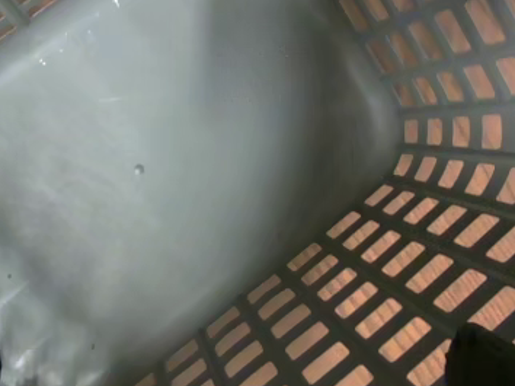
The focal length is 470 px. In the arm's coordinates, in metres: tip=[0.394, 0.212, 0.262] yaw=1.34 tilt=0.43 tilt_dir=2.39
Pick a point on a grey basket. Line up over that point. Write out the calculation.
Grey basket: pixel (130, 166)
Spot straight below the gripper: (139, 197)
Error right in the image ≈ -0.007 m
Error up in the image ≈ 0.023 m
Image right, in the arm's axes = (cos(yaw), sin(yaw)) = (cos(1.34), sin(1.34)) = (0.229, 0.973)
Image up, in the arm's axes = (-sin(yaw), cos(yaw)) = (-0.973, 0.229)
Move = error right × image right + error up × image up = -0.007 × (0.229, 0.973) + 0.023 × (-0.973, 0.229) = (-0.024, -0.002) m
Target = tip + move = (0.394, 0.212) + (-0.024, -0.002) = (0.370, 0.210) m
Length of the move = √((-0.024)² + (-0.002)²) = 0.024 m
Lined up before the move (within 0.02 m)? 0.024 ≥ 0.02, so no
